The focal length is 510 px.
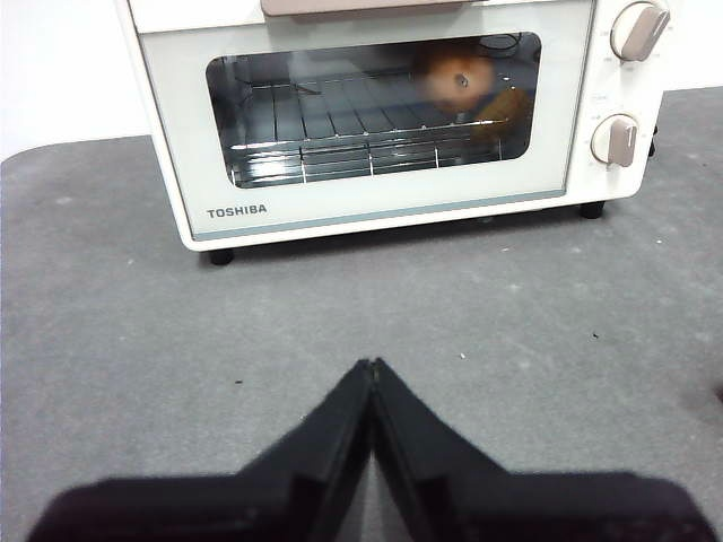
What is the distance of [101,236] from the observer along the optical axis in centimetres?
46.3

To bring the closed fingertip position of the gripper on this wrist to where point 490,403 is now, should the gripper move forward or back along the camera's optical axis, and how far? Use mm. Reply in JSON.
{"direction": "forward", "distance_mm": 153}

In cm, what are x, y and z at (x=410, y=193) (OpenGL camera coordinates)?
(3.1, 5.9, -38.7)

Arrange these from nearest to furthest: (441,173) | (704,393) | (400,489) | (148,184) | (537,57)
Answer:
1. (400,489)
2. (704,393)
3. (537,57)
4. (441,173)
5. (148,184)

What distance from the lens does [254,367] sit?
1.018ft

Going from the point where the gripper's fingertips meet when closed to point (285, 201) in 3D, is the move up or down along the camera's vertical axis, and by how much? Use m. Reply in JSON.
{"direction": "up", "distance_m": 0.081}

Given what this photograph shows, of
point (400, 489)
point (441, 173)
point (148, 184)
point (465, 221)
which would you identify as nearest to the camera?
point (400, 489)

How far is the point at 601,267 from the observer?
38.1cm

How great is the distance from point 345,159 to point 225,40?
0.348 ft

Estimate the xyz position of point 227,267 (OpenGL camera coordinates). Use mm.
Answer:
(-113, 4, -408)

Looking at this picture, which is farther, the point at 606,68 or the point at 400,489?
the point at 606,68

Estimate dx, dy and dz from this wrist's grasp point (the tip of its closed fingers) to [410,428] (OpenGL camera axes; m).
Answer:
(0.006, 0.001, 0.031)

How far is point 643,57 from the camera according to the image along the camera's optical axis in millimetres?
344

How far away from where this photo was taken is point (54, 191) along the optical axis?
1.822 ft

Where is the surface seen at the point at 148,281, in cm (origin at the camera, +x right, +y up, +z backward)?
(-17.0, -0.8, -39.6)

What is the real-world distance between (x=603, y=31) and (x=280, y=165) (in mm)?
232

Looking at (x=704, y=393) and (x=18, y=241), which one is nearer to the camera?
(x=704, y=393)

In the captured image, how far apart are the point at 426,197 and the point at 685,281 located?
0.625 feet

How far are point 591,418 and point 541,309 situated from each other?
0.091 m

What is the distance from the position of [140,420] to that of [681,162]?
21.80 inches

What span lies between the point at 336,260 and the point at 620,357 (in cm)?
21.2

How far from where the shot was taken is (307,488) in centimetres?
6.3

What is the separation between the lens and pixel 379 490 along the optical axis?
23.4cm

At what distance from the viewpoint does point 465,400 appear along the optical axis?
11.01 inches

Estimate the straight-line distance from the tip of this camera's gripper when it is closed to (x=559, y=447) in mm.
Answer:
167

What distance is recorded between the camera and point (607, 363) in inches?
11.72

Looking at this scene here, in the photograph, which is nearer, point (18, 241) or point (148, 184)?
point (18, 241)
